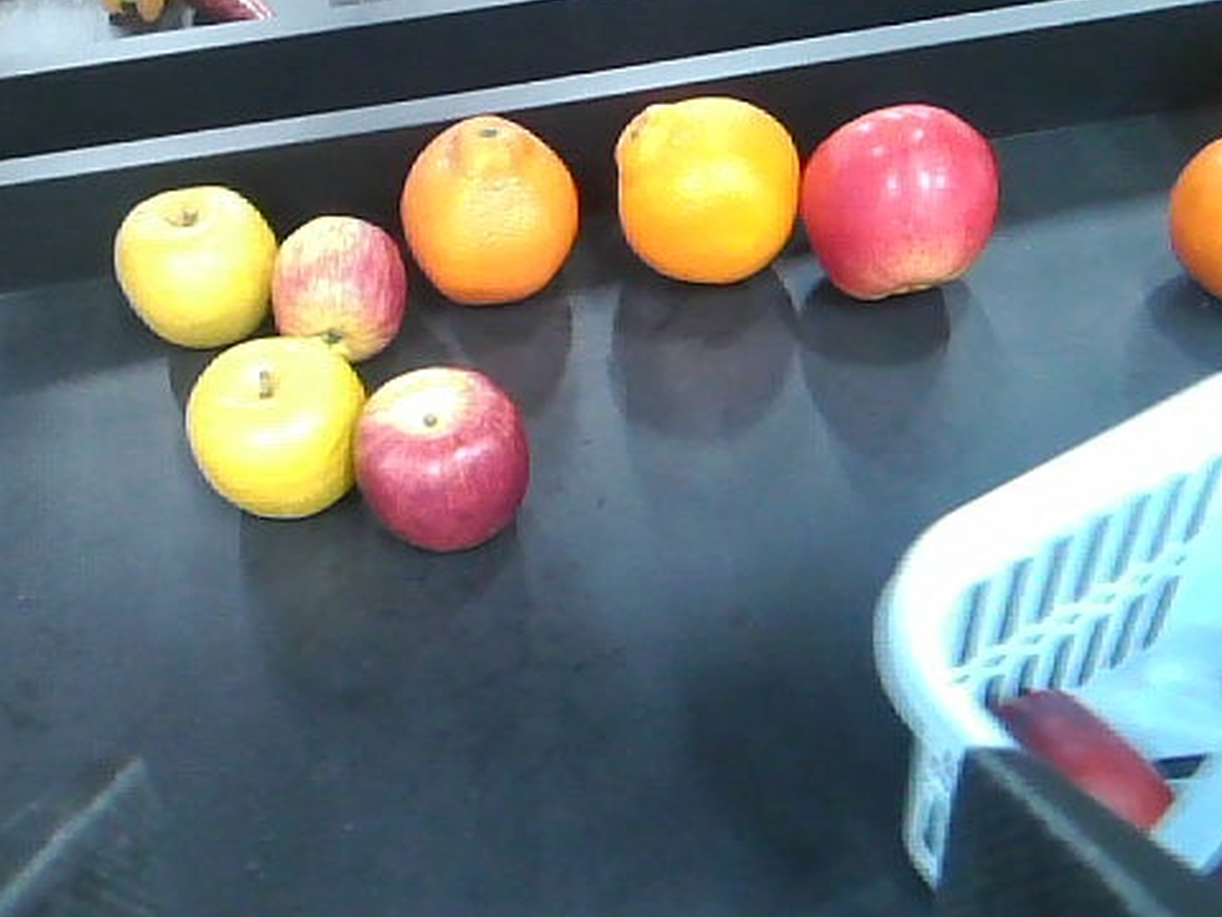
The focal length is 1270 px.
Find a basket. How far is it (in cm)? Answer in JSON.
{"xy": [1154, 574], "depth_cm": 45.5}
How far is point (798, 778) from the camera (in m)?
0.490
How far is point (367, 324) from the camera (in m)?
0.626
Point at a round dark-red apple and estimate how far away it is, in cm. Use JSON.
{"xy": [899, 187], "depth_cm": 59.5}
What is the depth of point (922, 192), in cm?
59.4
